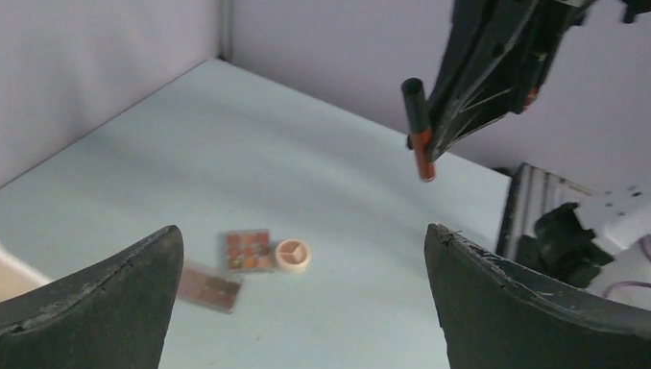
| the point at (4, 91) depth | 55 cm |
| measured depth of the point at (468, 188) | 77 cm |
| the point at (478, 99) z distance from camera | 30 cm |
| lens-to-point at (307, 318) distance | 54 cm |
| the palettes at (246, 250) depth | 59 cm |
